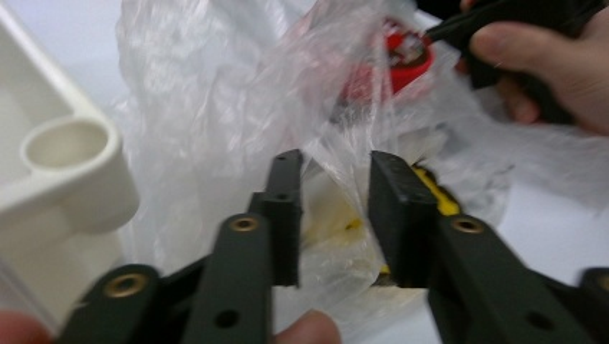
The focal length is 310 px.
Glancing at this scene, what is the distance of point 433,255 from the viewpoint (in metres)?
0.073

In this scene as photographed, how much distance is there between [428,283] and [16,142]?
0.201 m

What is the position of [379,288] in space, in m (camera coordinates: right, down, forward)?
(0.032, 0.049, 0.131)

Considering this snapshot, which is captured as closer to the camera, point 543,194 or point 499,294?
point 499,294

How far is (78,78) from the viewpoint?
20.5 centimetres

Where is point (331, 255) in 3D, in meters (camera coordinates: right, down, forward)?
(0.011, 0.034, 0.126)

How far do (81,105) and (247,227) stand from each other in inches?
2.00

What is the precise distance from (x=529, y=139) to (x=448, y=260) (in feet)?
0.675

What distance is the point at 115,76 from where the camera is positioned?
0.212 meters

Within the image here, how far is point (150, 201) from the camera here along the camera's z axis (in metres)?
0.146

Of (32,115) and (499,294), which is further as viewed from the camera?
(32,115)

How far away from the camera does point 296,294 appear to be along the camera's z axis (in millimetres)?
116

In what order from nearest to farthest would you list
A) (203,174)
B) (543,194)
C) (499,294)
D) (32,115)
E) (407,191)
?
1. (499,294)
2. (407,191)
3. (203,174)
4. (32,115)
5. (543,194)

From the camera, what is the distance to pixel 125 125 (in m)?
0.180

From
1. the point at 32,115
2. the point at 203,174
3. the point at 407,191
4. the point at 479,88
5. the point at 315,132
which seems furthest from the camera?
the point at 479,88

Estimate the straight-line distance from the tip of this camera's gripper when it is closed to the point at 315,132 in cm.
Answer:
2.5

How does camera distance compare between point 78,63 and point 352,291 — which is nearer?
point 352,291

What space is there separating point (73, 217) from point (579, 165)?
0.281 metres

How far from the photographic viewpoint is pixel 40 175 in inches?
2.43

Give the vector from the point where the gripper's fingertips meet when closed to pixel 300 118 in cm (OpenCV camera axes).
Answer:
(-1.1, -2.8, 0.8)

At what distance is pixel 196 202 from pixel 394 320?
102mm

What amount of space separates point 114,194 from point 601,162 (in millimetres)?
286

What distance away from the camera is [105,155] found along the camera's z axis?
0.222 feet

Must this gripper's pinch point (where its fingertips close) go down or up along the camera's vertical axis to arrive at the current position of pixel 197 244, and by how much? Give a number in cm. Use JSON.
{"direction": "down", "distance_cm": 2.2}

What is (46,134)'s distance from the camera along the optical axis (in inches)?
2.75

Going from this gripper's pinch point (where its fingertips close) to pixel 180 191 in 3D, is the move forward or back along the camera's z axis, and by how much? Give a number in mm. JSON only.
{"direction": "forward", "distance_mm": 33}

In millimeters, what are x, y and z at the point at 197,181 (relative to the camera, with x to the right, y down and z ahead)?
(-50, 4, 144)
